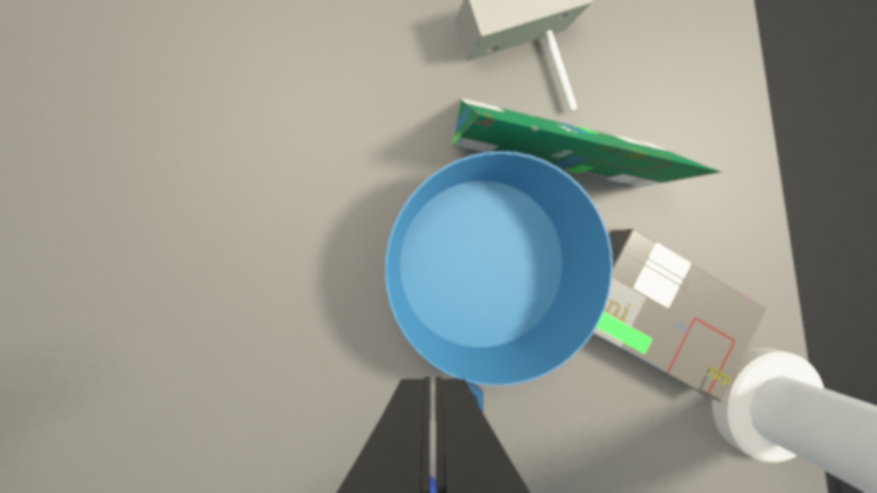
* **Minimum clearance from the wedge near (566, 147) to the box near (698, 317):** 38 mm
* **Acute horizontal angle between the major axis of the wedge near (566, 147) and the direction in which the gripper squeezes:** 11 degrees
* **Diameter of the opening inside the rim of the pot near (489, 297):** 147 mm
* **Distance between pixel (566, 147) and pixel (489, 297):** 122 mm
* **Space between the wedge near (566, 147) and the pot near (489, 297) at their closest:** 10 mm
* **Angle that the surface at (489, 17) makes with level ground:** 0 degrees
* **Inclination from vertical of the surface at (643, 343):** 90 degrees
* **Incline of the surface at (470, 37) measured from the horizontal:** 90 degrees
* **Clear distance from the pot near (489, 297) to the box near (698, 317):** 13 mm
